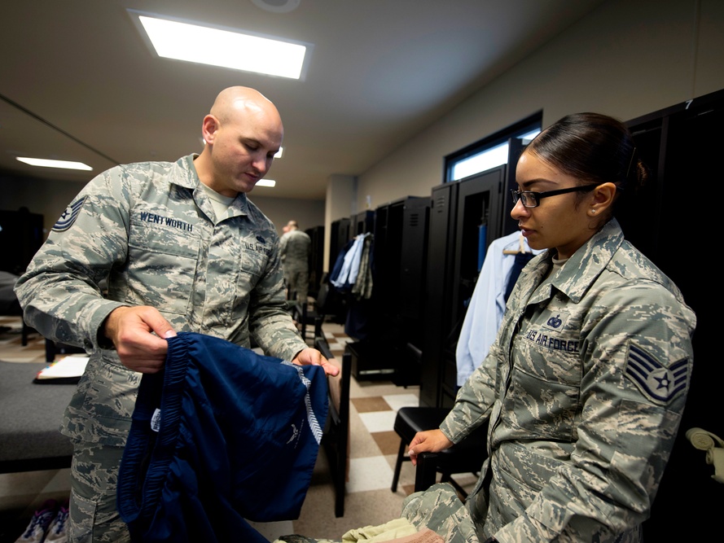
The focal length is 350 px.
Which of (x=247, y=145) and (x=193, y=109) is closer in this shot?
(x=247, y=145)

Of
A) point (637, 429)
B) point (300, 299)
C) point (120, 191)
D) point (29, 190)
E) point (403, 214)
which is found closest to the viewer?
point (637, 429)

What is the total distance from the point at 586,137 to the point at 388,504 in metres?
1.91

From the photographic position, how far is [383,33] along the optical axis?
2548mm

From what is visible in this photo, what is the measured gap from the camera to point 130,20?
8.31ft

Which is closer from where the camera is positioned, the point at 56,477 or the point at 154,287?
the point at 154,287

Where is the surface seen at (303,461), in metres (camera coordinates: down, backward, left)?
(0.44, -0.81, 0.13)

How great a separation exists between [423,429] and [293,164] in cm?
610

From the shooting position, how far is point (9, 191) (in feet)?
29.9

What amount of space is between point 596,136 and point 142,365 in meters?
1.09

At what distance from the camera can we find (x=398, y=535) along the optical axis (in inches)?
29.5

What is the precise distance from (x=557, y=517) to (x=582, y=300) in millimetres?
417

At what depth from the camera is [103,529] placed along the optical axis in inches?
37.1

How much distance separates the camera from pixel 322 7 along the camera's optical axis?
2294 millimetres

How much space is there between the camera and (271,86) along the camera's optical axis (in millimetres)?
3524

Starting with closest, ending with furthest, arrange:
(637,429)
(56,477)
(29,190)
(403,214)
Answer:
(637,429), (56,477), (403,214), (29,190)

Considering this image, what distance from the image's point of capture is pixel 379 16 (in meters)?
2.35

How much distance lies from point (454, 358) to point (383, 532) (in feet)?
6.15

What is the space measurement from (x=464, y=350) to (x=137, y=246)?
173 cm

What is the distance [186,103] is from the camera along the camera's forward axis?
409cm

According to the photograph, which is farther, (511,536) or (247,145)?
(247,145)

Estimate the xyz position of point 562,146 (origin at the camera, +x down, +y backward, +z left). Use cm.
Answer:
(-30, -83, -47)

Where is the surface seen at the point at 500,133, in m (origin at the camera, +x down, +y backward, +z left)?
(-1.25, -3.20, -1.25)
